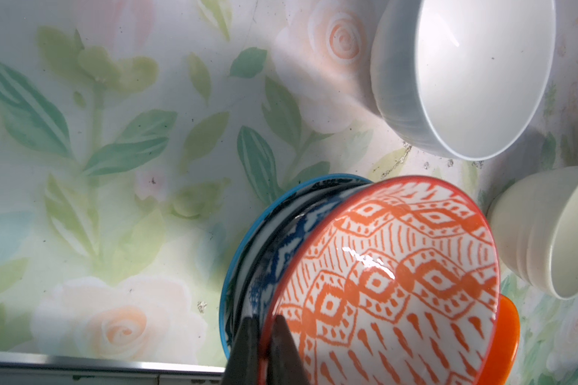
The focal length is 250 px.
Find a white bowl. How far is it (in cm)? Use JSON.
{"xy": [463, 43], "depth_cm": 18.5}
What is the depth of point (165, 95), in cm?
14.5
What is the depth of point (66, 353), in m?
0.148
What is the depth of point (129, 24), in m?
0.134
